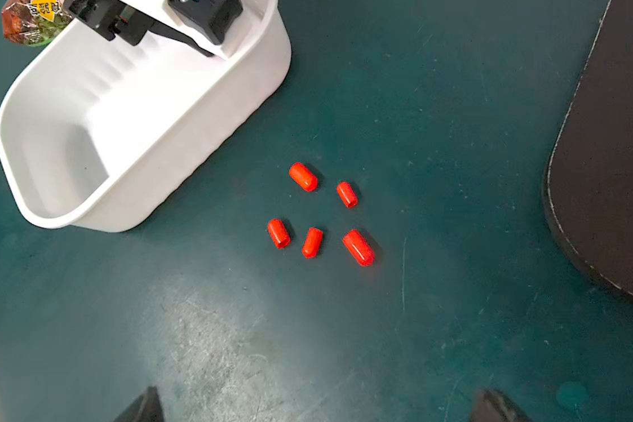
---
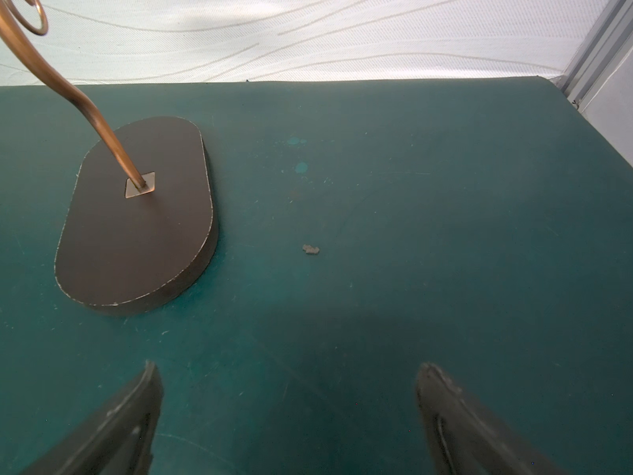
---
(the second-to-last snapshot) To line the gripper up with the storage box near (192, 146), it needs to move 9.6 centimeters to the left.
